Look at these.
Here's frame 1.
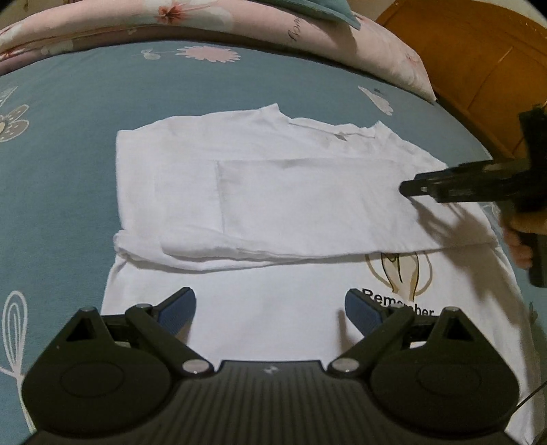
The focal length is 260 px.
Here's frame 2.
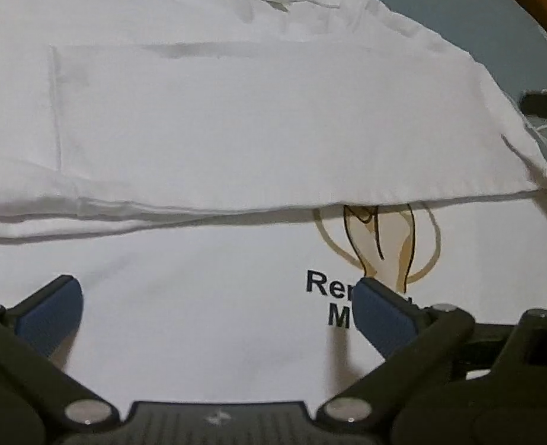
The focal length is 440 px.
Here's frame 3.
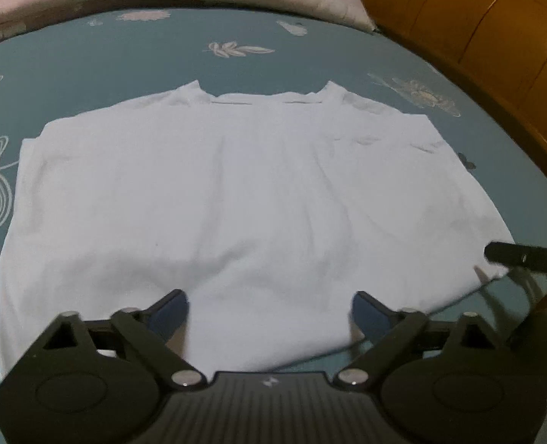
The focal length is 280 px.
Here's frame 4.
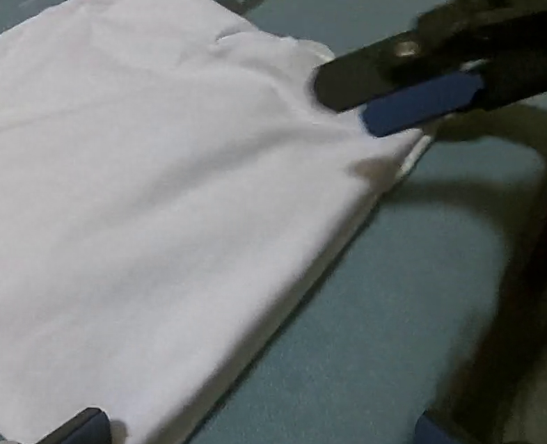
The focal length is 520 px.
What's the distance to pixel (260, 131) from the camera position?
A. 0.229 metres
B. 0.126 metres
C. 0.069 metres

A

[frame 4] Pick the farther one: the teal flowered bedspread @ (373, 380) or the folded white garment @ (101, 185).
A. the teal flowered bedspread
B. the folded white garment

B

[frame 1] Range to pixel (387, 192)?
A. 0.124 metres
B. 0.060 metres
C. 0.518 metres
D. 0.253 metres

D

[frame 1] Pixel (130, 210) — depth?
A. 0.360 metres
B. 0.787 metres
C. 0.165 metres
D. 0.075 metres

C

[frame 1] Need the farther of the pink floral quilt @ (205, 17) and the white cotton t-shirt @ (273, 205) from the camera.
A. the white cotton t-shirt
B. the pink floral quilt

B

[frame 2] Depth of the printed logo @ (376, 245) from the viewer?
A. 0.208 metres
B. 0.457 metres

A

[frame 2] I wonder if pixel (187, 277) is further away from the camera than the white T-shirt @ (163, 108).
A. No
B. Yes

A

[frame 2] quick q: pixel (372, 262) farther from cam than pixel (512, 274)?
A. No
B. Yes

A

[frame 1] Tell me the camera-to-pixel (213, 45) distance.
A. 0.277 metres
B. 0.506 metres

B

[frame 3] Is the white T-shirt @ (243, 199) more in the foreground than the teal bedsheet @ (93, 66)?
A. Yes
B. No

A

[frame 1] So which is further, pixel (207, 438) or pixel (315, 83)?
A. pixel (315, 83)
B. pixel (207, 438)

A

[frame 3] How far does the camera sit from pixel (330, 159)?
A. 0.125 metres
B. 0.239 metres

B

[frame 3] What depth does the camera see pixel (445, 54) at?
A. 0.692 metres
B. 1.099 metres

A

